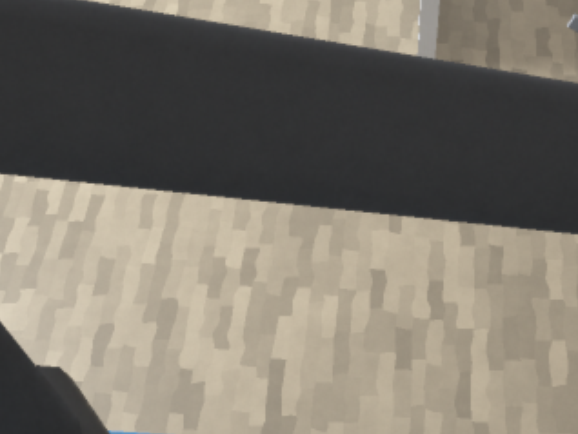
**Is the point at (x=109, y=351) at a shallower depth than the point at (x=186, y=124)? (yes/no)**
no

**how far is it the point at (x=109, y=351) to the point at (x=55, y=78)
(Unit: cm)**
That's roughly 143.9 cm.

**Along the optical axis, what's the offset from the point at (x=55, y=78) to the point at (x=288, y=278) in cm?**
It's 146.9 cm deeper.

**Could you estimate how far the point at (x=39, y=222) is from the camera in cm?**
It's roughly 194.8 cm from the lens.

**What's the distance to the point at (x=219, y=129) from the camera position in cm?**
That's 39.4 cm.

**What's the depth of the point at (x=97, y=151) in this frame in cm?**
Looks like 38.6 cm.

**Find the distance between the point at (x=288, y=278) and the point at (x=186, y=124). (Unit: cm)**
It comes to 145.8 cm.

